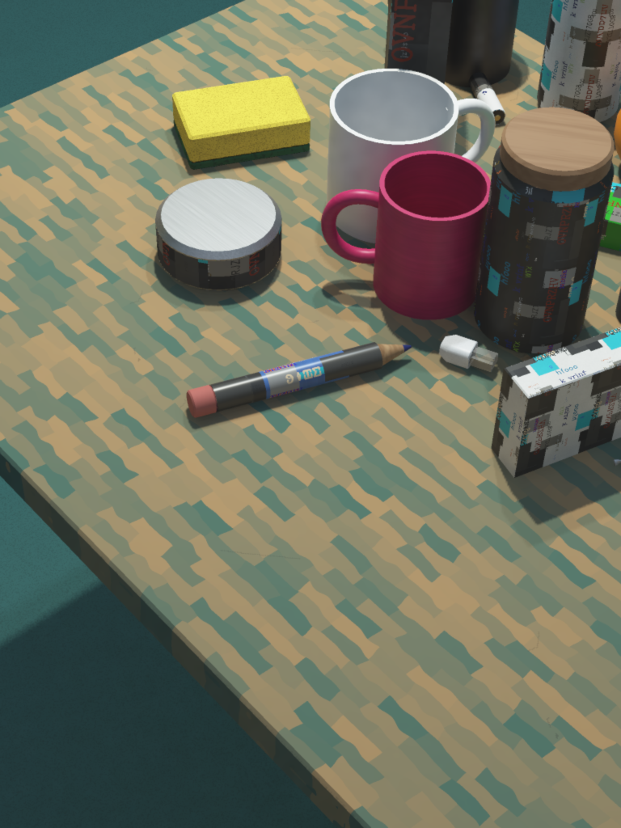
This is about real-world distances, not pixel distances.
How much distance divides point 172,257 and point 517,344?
0.234 meters

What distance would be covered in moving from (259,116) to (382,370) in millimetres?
247

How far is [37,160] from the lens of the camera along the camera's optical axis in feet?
3.712

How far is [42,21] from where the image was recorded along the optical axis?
2.388 metres

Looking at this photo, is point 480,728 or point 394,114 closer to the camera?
point 480,728

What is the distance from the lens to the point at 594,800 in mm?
780

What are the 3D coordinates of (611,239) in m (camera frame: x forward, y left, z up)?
(1.069, -0.208, 0.121)

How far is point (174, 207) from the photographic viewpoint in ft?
3.420

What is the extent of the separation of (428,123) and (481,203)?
138 millimetres

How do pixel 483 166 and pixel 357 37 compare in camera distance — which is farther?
pixel 357 37

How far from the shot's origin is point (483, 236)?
996mm

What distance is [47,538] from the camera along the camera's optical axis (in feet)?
5.532

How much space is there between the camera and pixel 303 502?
0.911 m

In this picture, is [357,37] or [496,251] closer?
[496,251]

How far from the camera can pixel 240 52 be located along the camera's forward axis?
4.047ft

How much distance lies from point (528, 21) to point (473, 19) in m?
1.311

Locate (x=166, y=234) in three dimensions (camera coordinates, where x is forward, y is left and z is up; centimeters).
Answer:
(102.4, 9.5, 11.9)
